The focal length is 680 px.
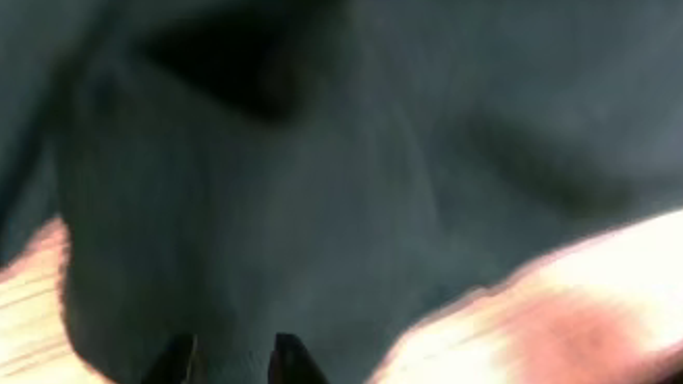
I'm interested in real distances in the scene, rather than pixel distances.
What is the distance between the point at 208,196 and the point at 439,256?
4.21 inches

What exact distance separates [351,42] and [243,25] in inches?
1.34

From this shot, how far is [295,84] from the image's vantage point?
197mm

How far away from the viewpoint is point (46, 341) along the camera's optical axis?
192mm

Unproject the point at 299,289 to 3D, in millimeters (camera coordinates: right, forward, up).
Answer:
(-15, 227, -32)

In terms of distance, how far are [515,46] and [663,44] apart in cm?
7.6

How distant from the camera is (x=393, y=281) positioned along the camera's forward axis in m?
0.256

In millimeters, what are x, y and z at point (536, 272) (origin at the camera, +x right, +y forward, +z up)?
(81, 306, -34)

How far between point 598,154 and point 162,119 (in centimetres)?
18.7

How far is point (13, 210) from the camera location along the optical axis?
0.550ft

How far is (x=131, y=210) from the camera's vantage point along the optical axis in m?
0.185

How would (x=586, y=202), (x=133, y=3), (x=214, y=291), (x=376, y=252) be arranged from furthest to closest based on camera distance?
1. (x=586, y=202)
2. (x=376, y=252)
3. (x=214, y=291)
4. (x=133, y=3)

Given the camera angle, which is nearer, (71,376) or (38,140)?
(38,140)

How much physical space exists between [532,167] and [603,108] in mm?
36

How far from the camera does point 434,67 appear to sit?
226 mm

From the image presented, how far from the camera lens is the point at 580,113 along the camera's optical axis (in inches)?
10.72

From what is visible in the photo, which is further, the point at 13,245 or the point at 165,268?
the point at 165,268

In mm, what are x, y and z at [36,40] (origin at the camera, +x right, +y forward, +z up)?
(-76, 156, 37)

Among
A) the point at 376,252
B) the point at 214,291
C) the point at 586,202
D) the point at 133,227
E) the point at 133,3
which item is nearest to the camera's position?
the point at 133,3

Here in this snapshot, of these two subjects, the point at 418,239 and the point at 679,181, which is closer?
the point at 418,239

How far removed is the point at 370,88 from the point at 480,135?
0.058 meters

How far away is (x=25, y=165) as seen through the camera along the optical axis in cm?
16.7

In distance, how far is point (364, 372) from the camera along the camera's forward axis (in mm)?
275
